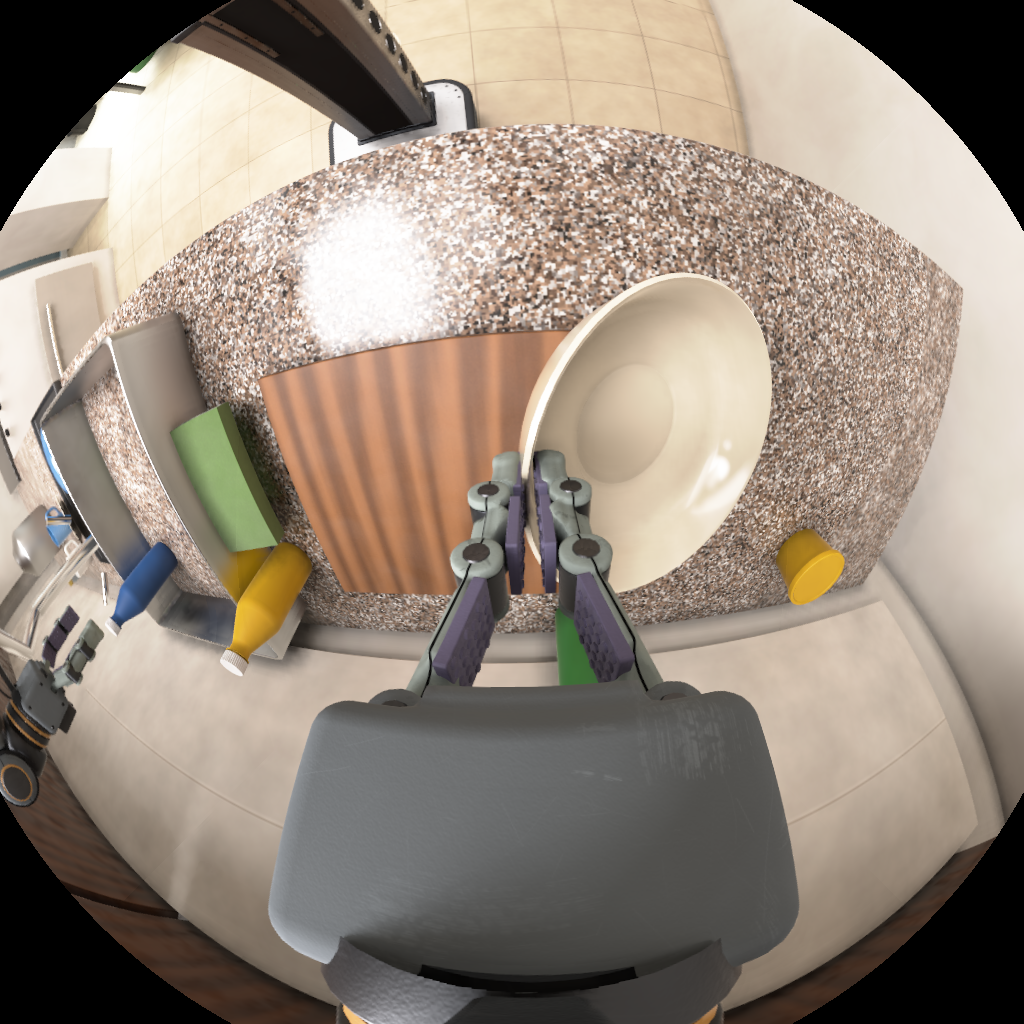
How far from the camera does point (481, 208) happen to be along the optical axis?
214 mm

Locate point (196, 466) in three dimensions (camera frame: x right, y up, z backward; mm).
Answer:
(-364, 52, -288)

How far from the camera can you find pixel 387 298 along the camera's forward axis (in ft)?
0.854

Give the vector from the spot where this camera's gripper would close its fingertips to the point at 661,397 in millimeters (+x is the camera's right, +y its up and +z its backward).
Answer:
(84, 63, -54)

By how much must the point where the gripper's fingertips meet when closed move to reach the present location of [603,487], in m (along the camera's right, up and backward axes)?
(0.049, 0.008, -0.071)

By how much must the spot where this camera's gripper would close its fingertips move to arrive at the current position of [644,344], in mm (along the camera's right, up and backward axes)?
(63, 82, -24)

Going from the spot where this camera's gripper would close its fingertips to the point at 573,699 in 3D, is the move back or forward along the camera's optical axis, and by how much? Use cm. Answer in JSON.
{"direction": "back", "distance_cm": 8.8}

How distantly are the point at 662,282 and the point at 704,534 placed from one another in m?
0.171

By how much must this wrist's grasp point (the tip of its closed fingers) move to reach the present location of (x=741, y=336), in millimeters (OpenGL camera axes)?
(121, 91, -10)

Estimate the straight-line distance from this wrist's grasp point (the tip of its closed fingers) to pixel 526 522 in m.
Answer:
0.012

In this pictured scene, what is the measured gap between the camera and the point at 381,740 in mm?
42

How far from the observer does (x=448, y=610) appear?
0.267 feet

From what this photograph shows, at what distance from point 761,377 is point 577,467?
13.1 cm

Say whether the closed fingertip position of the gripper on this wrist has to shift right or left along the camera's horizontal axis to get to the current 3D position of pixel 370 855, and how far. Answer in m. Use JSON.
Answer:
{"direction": "left", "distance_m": 0.026}

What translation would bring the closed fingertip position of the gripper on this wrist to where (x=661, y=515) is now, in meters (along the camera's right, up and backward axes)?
(0.097, -0.009, -0.092)

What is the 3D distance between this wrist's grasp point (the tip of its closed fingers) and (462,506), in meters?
0.243

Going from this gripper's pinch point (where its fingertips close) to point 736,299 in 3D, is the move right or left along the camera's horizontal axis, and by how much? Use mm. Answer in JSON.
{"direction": "right", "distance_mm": 101}

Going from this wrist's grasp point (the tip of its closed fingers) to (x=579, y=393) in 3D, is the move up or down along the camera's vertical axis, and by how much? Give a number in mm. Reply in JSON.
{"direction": "up", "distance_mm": 52}

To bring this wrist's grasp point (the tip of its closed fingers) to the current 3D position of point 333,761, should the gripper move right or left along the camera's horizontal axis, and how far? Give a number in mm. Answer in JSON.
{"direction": "left", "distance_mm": 34}

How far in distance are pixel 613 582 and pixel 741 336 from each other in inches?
6.46
